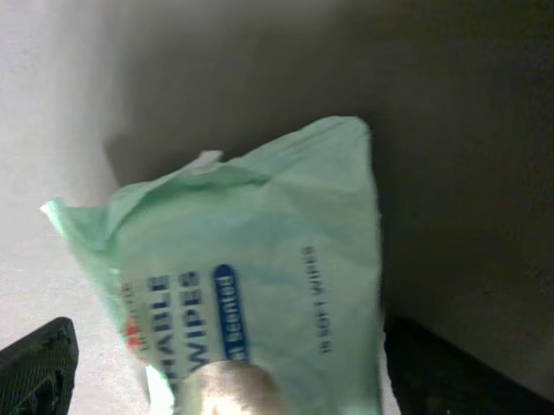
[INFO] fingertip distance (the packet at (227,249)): 2.6 cm
